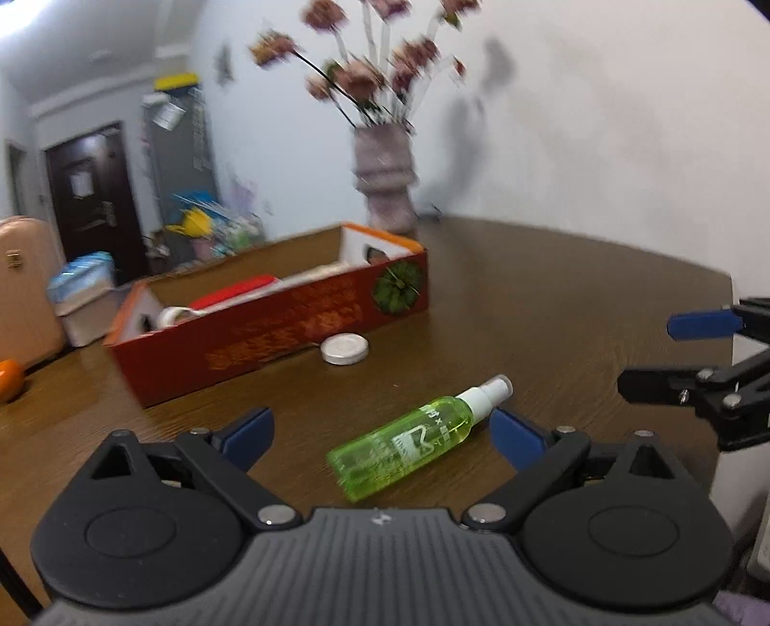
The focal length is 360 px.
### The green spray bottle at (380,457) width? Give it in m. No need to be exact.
0.03 m

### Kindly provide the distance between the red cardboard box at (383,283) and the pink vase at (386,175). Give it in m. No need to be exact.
0.42 m

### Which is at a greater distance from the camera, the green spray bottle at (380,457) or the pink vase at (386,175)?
The pink vase

